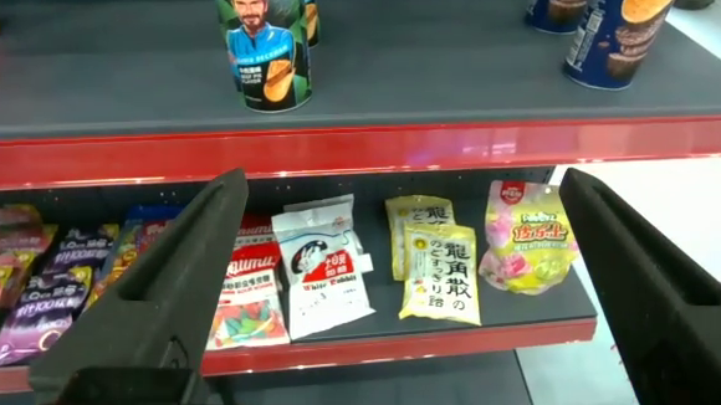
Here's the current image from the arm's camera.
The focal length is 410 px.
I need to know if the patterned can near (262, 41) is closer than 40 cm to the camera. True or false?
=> true
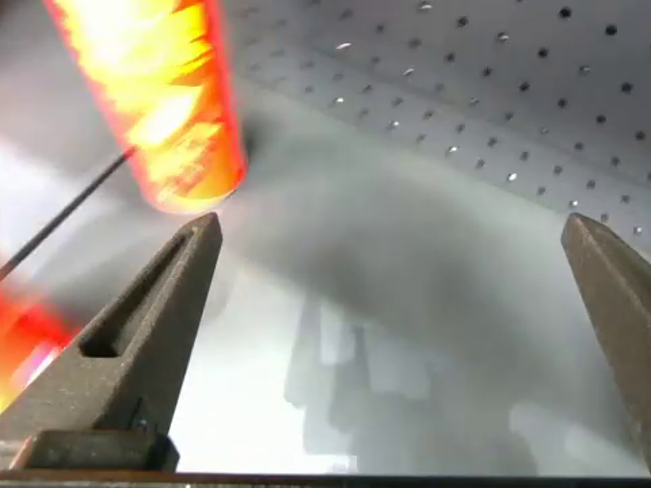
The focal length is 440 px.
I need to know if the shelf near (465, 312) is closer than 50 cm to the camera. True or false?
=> true
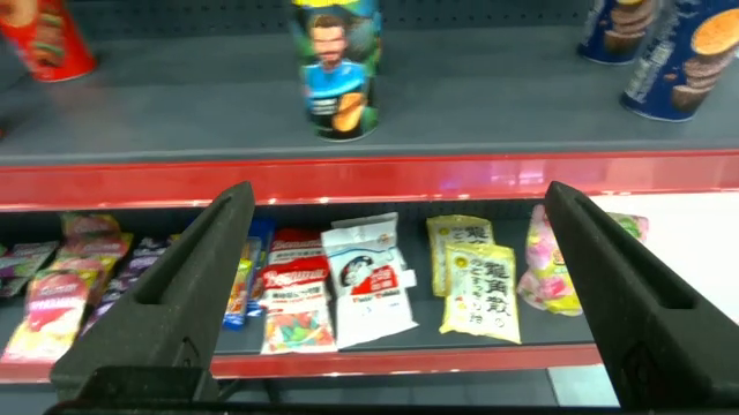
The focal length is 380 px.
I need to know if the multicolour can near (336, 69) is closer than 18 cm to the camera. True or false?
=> false
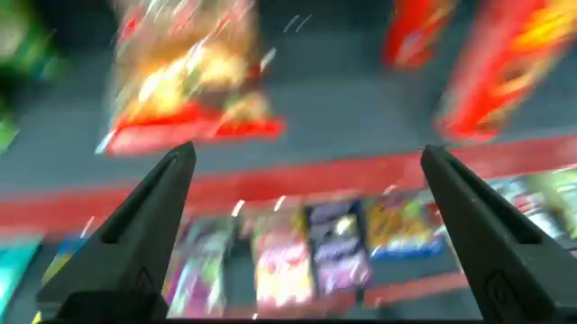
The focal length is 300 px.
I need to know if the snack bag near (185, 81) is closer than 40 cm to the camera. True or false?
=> true
